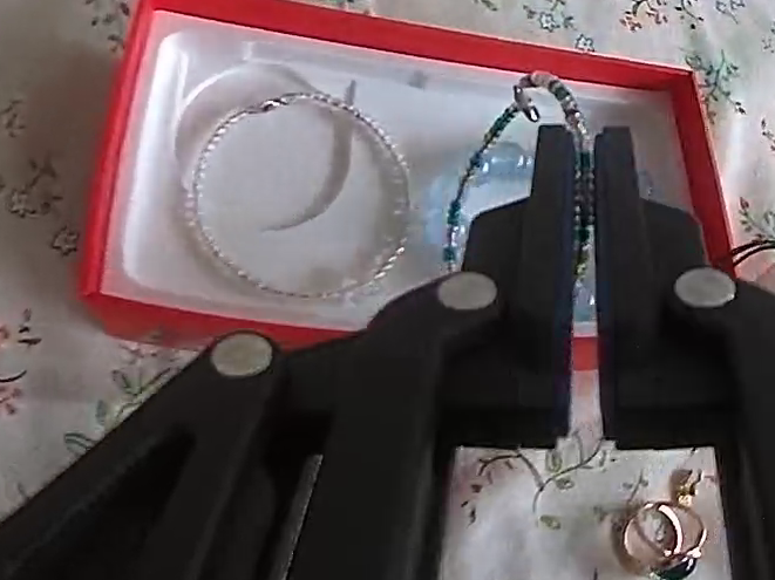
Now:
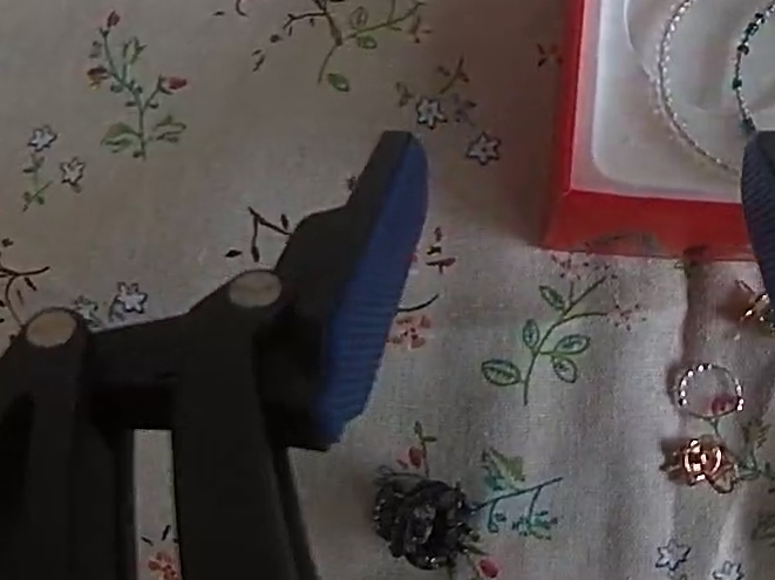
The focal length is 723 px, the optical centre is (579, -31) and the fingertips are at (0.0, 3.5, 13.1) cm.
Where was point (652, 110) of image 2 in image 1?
[186, 222]
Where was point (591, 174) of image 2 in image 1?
[119, 278]
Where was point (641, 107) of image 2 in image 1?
[179, 218]
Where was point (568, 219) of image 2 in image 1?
[107, 316]
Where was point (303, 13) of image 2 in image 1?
out of view
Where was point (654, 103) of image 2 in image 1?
[188, 216]
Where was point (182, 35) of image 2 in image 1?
out of view
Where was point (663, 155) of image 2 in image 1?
[194, 263]
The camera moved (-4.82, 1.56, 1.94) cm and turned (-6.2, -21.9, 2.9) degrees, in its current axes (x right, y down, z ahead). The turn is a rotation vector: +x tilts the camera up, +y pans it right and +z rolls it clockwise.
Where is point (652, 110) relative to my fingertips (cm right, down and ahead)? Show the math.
In image 1: (186, 222)
Lens distortion: too large to triangulate
Estimated depth ≈ 16.9 cm
Right of the camera = (x − centre x) × depth / focal length = (652 − 579) × 16.9 / 723 = 1.7 cm
Down from the camera = (y − centre y) × depth / focal length = (110 − (-31)) × 16.9 / 723 = 3.3 cm
Offset = (right, down, depth) − fingertips = (1.7, 3.3, 16.9) − (0.0, 3.5, 13.1) = (1.7, -0.2, 3.8) cm
Between the fingers? no
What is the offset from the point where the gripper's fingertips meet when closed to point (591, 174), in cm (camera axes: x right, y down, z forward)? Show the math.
In image 1: (119, 278)
Lens distortion: too large to triangulate
Estimated depth ≈ 15.0 cm
Right of the camera ≈ 0.3 cm
Down from the camera ≈ 4.4 cm
Offset = (right, down, depth) − fingertips = (0.3, 4.4, 15.0) − (0.0, 3.5, 13.1) = (0.3, 0.9, 1.9) cm
Between the fingers? no
